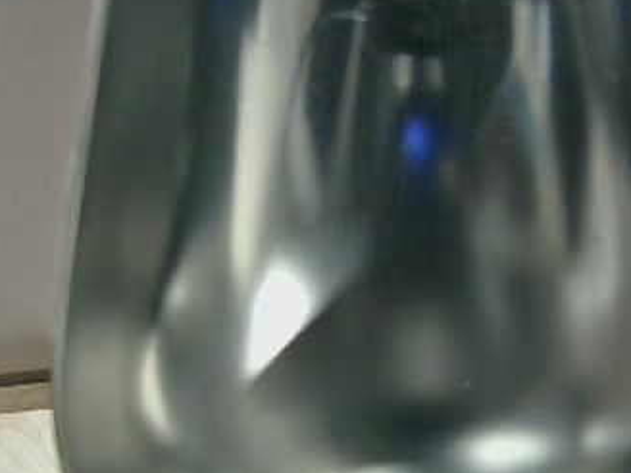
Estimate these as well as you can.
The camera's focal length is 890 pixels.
Operator: So how far away from us is the surface at column 308, row 250 in this picture? Answer in a sentence.
Robot: It's 13.7cm away.
Operator: I'm wondering how far the surface at column 497, row 383 is from the surface at column 491, row 387. Tell me briefly.
Robot: Approximately 0.1cm.
Operator: quick q: the surface at column 43, row 445 farther from cam than the surface at column 145, row 410? True or false?
Robot: true
Operator: How far away does the surface at column 395, row 441 sit from the point where this was shot? Tell me briefly.
Robot: About 13.1cm from the camera.
Operator: How far is the surface at column 491, row 387 from me, looking through this camera? Answer in a sentence.
Robot: The camera is 13.2cm from the surface at column 491, row 387.
Operator: Straight-line distance, the surface at column 395, row 441 to the surface at column 43, row 445? Tell me briefly.
Robot: About 28.7cm, straight-line.
Operator: Please verify whether the lens is less than 30cm from the surface at column 478, row 79. True or false?
Robot: true
Operator: Is distance camera to the surface at column 497, row 383 smaller than 7.4cm? True or false?
Robot: false
